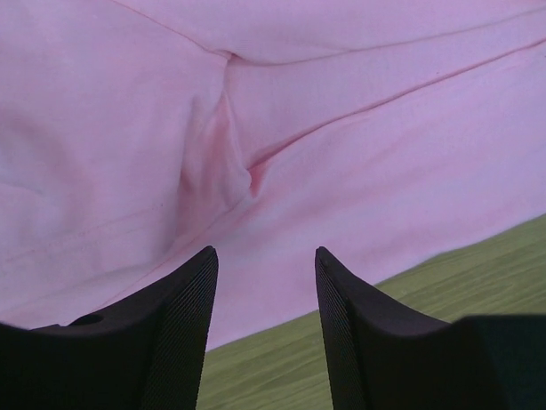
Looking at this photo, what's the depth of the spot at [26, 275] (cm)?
about 17.0 cm

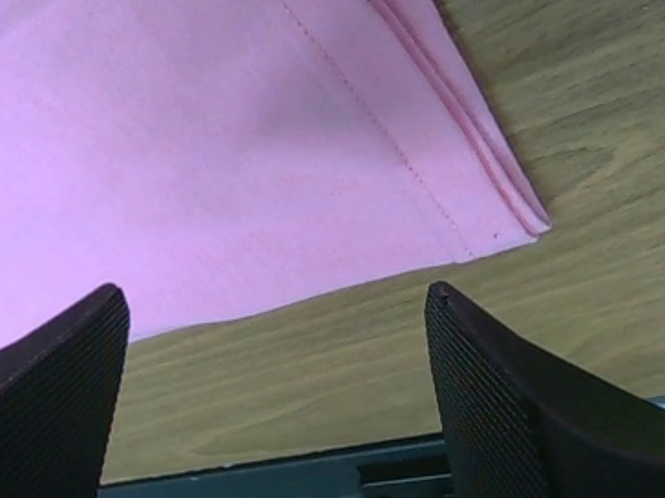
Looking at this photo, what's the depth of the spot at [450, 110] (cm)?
about 17.0 cm

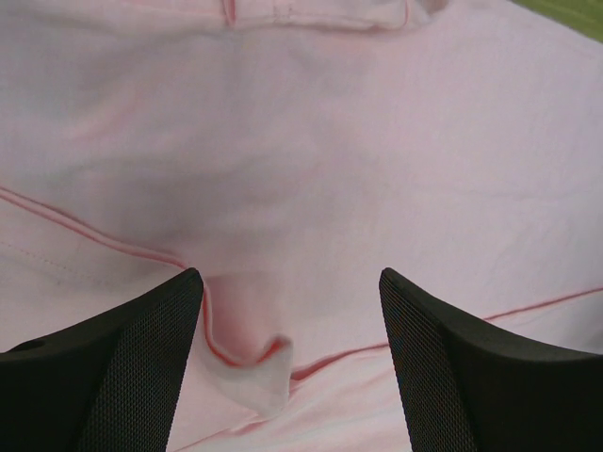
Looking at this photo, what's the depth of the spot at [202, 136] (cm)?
about 16.3 cm

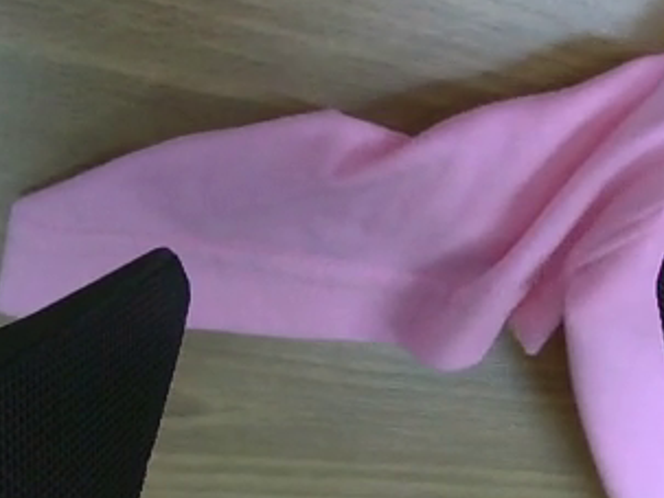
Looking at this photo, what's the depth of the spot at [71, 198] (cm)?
about 20.2 cm

